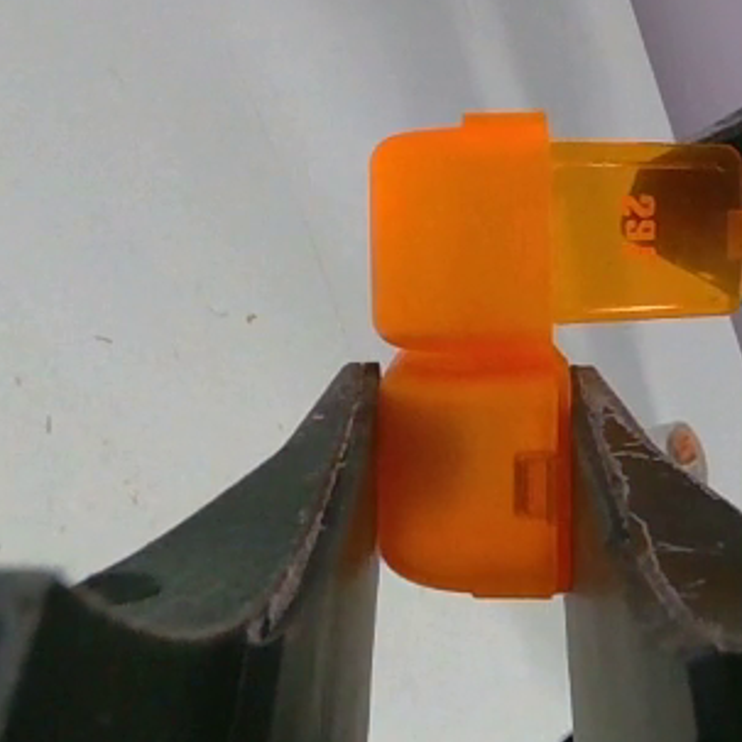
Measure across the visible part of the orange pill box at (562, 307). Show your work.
True size: about 5.8 cm
Endpoints: (562, 143), (562, 591)
Size in pixels = 591 - 143 = 448 px
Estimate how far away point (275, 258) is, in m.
0.448
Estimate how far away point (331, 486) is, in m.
0.098
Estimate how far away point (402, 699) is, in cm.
43.9
